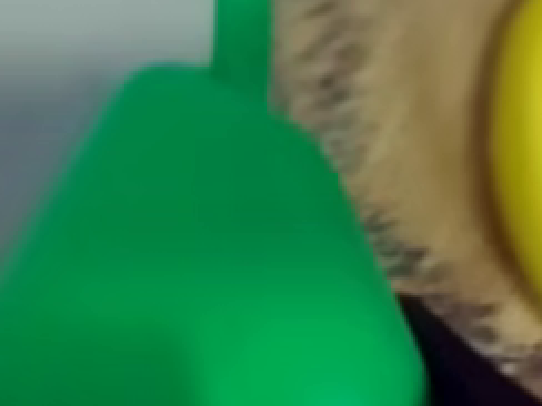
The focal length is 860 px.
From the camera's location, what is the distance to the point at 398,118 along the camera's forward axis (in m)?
0.32

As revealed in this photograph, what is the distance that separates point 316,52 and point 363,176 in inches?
1.91

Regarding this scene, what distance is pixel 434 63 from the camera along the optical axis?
0.32 m

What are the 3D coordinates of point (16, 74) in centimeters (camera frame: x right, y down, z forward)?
(-9.8, -5.0, 32.1)

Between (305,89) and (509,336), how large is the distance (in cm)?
12.5

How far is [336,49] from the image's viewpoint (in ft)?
1.02

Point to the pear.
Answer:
[194,302]

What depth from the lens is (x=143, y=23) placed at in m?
0.32

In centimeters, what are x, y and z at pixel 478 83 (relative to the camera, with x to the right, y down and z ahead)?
(7.9, -4.5, 31.8)

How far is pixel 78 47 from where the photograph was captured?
32.0 centimetres

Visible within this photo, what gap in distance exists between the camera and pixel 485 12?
315 millimetres

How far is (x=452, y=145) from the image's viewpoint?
1.048ft

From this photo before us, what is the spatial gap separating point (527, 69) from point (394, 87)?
0.05m

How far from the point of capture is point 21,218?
33.0cm
